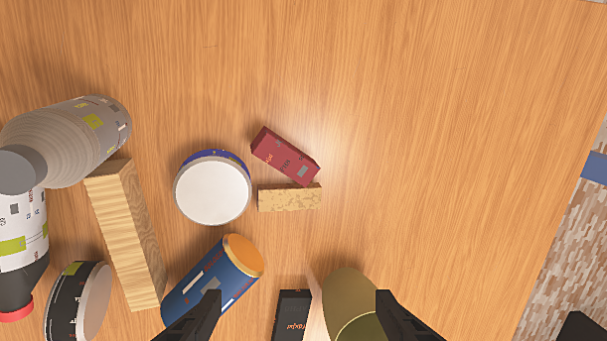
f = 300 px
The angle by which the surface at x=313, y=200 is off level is 0°.
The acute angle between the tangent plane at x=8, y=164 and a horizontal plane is 0°.
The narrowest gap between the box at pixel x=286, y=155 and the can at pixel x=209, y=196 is 1.9 cm.
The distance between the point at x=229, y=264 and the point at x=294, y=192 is 10.9 cm.
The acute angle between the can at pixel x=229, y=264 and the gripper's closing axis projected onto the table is 45°.
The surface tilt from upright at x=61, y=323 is 73°.
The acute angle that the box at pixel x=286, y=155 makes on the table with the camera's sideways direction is 38°.
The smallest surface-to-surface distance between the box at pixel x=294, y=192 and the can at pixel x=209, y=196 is 0.8 cm.
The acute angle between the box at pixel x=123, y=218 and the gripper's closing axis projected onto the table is 86°.
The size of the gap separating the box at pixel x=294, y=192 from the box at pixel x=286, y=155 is 0.8 cm.
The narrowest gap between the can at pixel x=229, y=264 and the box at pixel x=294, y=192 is 4.2 cm.
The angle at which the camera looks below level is 65°.
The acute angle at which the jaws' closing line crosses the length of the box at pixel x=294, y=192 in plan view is 3°.
